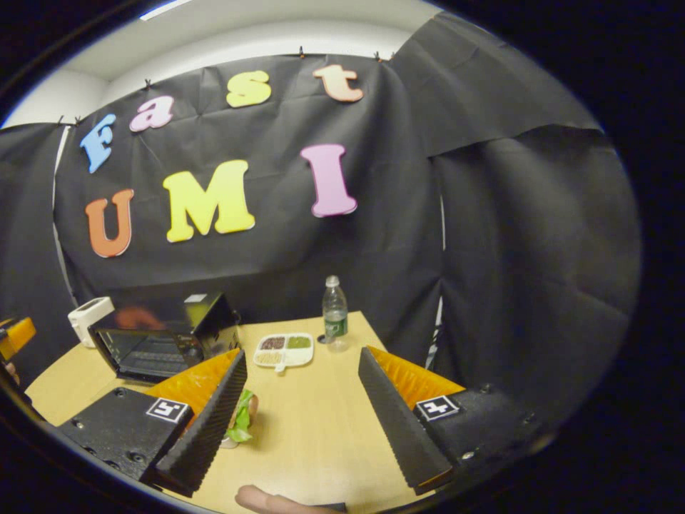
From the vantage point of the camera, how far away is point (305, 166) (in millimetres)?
787

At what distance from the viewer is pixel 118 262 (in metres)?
0.593

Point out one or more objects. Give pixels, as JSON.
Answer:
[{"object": "water bottle", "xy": [334, 313]}]

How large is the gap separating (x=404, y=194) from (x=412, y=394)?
2.955 feet

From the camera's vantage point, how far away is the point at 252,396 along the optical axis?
0.271m

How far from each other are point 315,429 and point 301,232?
0.693 metres

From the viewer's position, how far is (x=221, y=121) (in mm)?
681

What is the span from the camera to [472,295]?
760mm

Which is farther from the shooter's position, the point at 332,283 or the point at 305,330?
the point at 305,330

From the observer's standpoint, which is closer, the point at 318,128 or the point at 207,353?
the point at 207,353

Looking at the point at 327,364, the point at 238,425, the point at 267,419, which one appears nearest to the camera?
the point at 238,425

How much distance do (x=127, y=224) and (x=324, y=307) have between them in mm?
856

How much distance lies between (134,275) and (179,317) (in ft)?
1.784

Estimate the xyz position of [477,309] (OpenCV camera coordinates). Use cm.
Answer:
(51.6, 21.1, 73.0)

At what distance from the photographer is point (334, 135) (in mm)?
790

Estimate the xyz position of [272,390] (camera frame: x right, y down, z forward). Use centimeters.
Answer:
(-13.9, 33.4, 40.6)

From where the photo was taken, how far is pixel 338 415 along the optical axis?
1.103ft

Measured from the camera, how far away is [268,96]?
71.3 centimetres
